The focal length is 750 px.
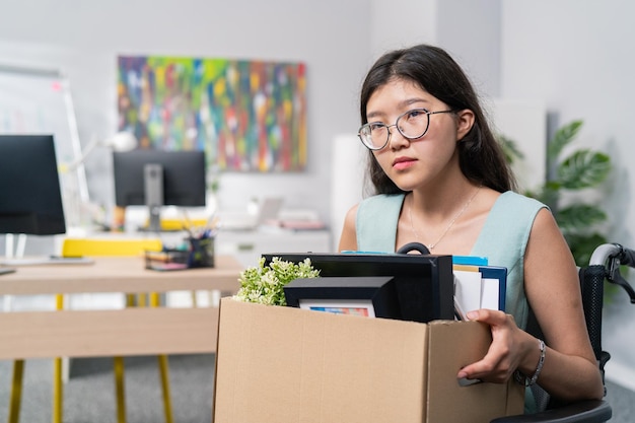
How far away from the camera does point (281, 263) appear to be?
1060 mm

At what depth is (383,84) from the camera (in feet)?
4.52

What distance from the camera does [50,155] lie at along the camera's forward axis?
7.91 ft

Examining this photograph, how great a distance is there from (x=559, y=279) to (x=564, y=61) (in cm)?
337

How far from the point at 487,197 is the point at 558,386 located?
16.0 inches

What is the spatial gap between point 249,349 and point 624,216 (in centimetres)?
323

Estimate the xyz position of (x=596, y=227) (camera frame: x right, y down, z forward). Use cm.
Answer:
(149, 9, 400)

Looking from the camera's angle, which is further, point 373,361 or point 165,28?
point 165,28

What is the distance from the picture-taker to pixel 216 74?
20.6 ft

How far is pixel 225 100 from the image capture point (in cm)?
628

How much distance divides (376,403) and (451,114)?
0.63 m

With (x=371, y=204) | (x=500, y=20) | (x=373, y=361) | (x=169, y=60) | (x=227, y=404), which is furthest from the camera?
(x=169, y=60)

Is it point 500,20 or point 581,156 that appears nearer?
point 581,156

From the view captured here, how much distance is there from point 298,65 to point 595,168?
3.24 m

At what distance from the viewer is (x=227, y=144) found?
6289mm

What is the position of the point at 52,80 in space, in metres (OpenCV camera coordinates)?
(-2.11, -1.04, 5.95)

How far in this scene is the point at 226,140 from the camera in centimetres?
629

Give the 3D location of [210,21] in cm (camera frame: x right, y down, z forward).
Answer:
(-90, -160, 632)

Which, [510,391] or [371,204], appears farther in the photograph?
[371,204]

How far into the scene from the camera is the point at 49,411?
10.7ft

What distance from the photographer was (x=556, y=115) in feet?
14.6

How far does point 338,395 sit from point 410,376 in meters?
0.11

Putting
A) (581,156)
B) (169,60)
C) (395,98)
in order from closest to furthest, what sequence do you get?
(395,98) < (581,156) < (169,60)
